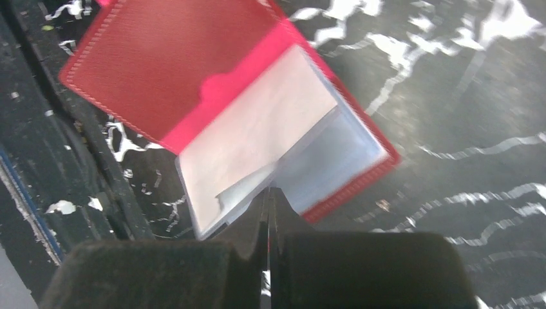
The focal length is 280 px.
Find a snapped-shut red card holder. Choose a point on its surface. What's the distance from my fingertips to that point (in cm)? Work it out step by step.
Where the fingertips would meet: pixel (269, 193), depth ≈ 14.9 cm
Snapped-shut red card holder: pixel (173, 56), depth ≈ 13.6 cm
Forward = object depth - fingertip depth = 13.6 - 14.9 = -1.3 cm
Right of the fingertips ≈ -4.7 cm
Down from the fingertips ≈ -6.9 cm
Straight-line distance = √(forward² + right² + down²) = √((-1.3)² + (-4.7)² + (-6.9)²) = 8.4 cm
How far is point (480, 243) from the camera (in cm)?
15.8
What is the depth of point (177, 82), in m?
0.15
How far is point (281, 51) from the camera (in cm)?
14.3
